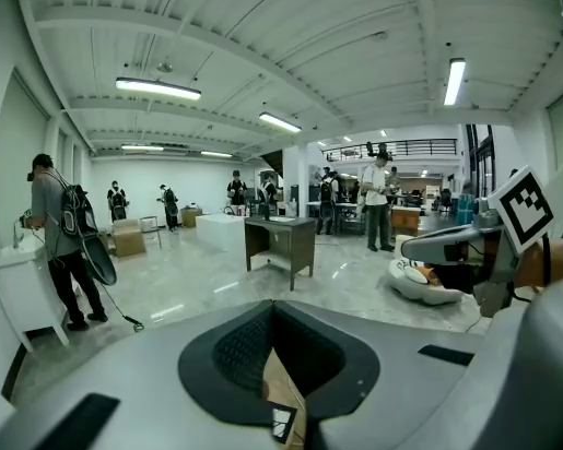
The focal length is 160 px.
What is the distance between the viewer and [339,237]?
13.301 feet

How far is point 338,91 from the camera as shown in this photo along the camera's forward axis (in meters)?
2.523

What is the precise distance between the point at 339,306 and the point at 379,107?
12.813 feet

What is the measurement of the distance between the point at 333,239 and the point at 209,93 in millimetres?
4041

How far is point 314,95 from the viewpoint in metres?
2.561

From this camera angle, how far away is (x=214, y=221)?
10.774 ft

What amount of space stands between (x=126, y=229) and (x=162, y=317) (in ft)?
8.869

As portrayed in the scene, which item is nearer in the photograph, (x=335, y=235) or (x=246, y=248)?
(x=246, y=248)

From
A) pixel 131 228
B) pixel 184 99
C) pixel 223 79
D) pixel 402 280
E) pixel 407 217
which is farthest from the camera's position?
pixel 407 217

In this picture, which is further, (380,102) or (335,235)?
(335,235)

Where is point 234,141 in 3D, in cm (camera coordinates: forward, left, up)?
(513.7, 157.1, 285.8)

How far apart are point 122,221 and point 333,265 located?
4493 millimetres

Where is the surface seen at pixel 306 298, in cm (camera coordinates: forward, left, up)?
(169.4, -27.6, -79.2)

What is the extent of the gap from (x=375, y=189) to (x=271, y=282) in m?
2.333

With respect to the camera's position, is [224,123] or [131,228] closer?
[131,228]

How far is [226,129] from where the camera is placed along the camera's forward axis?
4.143 m

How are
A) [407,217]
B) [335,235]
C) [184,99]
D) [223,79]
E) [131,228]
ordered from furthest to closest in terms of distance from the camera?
[335,235] → [407,217] → [131,228] → [184,99] → [223,79]

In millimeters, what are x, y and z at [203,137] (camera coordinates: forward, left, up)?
(4508, 2404, 2779)

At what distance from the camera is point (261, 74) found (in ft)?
6.746

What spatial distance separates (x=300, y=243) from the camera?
1.841m

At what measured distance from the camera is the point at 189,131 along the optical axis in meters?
3.914

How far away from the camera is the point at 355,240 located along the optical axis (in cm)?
378.1

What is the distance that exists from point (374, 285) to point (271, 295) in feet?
4.176
